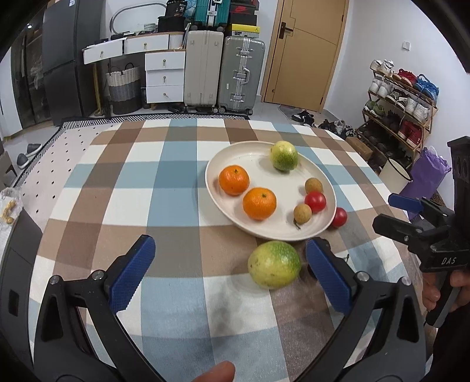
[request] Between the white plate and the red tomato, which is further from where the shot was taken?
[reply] The white plate
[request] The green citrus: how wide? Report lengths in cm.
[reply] Approx. 5.3cm
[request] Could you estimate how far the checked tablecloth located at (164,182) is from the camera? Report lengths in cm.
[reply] Approx. 28.6cm
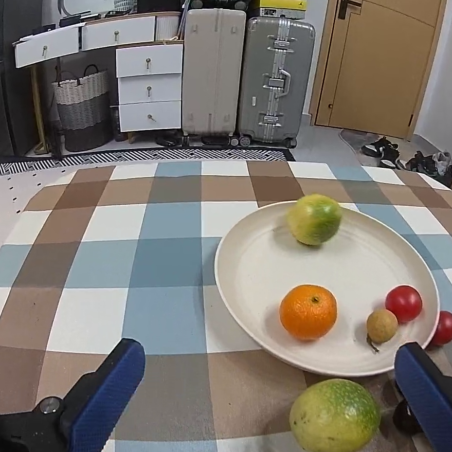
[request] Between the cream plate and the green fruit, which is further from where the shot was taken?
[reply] The cream plate
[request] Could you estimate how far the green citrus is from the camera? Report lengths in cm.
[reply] Approx. 30.1cm
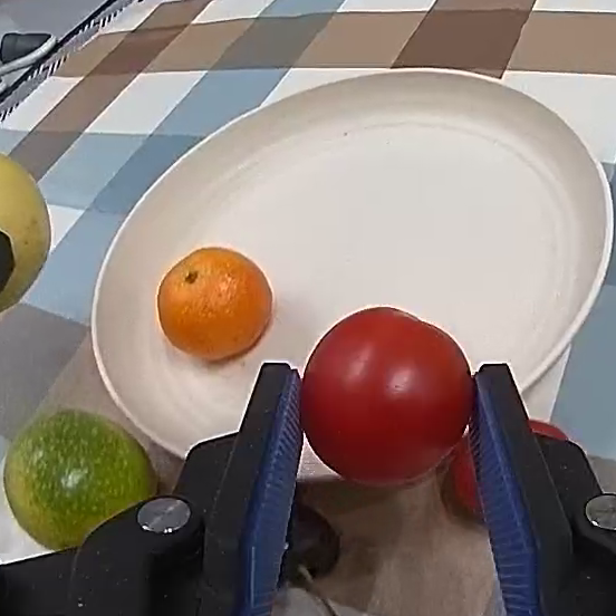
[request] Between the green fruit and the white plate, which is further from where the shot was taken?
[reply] The white plate
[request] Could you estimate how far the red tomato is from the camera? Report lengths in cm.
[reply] Approx. 11.9cm
